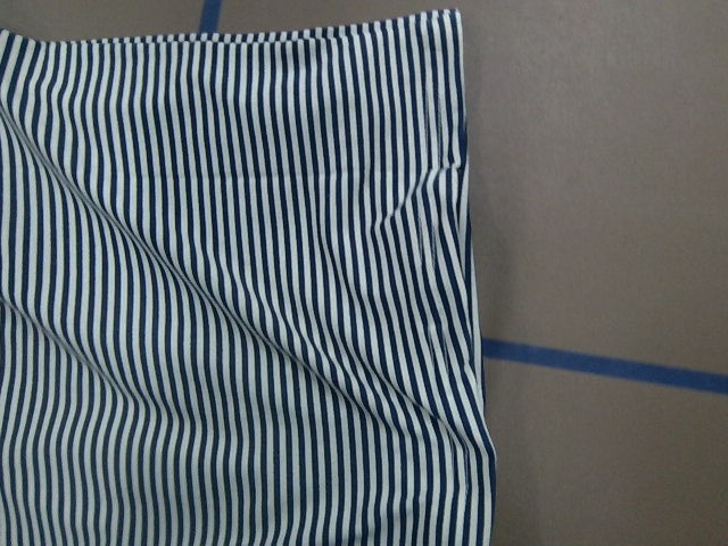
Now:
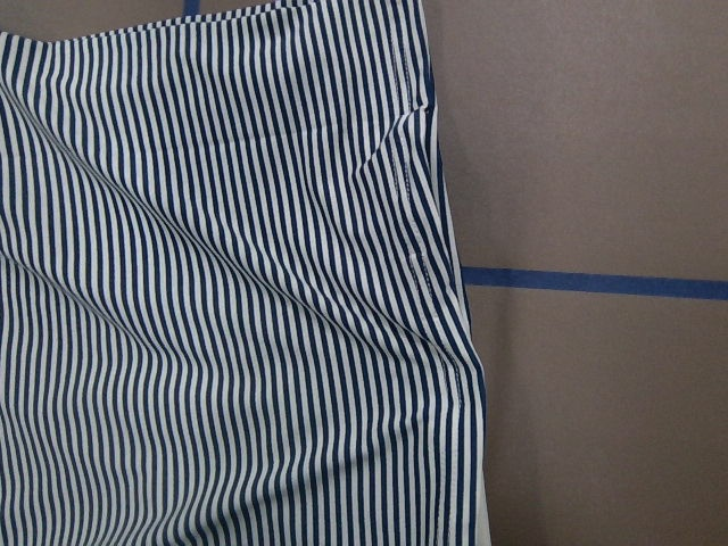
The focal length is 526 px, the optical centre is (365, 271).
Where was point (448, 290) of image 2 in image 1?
[467, 368]
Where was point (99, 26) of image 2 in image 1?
[102, 31]
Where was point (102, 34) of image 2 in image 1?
[105, 41]
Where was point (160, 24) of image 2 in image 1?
[172, 38]
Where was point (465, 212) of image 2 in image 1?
[487, 279]
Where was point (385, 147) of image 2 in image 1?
[410, 204]
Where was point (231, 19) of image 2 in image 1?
[252, 43]
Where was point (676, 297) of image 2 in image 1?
[698, 391]
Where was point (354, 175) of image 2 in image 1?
[373, 230]
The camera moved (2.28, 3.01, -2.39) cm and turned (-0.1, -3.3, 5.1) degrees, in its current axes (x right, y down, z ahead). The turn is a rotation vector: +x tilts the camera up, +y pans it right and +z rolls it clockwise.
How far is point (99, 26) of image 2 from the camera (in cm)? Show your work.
Same point in image 1: (102, 31)
Lens distortion: small
Without the rotation = (102, 31) rotated by (0.1, 3.3, -5.1) degrees = (119, 59)
Shift in y = 59 - 26 = 33 px
Pixels from centre = 59 - 271 = -212 px
Depth = (focal length * move down - pixels from centre * move ahead) / shift = (526 * 3.01 - (-212) * (-2.39)) / 33 = (1583.26 - 506.68) / 33 = 1076.58 / 33 = 32.6 cm
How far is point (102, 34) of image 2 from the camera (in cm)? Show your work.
Same point in image 1: (105, 41)
Lens distortion: small
Without the rotation = (105, 41) rotated by (0.1, 3.3, -5.1) degrees = (123, 68)
Shift in y = 68 - 34 = 34 px
Pixels from centre = 68 - 271 = -203 px
Depth = (focal length * move down - pixels from centre * move ahead) / shift = (526 * 3.01 - (-203) * (-2.39)) / 34 = (1583.26 - 485.17) / 34 = 1098.09 / 34 = 32.3 cm
